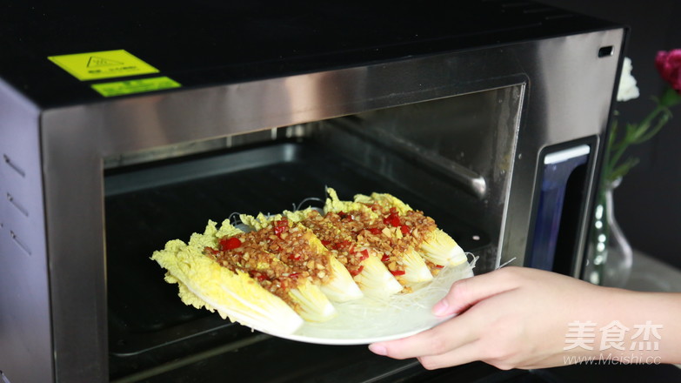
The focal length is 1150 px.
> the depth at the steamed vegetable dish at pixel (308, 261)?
91.6 centimetres
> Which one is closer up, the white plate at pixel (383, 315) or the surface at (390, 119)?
the white plate at pixel (383, 315)
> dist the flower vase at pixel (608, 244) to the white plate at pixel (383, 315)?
71.7 centimetres
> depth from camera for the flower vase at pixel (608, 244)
152.5 centimetres
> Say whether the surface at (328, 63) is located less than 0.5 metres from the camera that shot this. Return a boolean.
false
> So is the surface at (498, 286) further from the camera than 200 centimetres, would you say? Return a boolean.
false
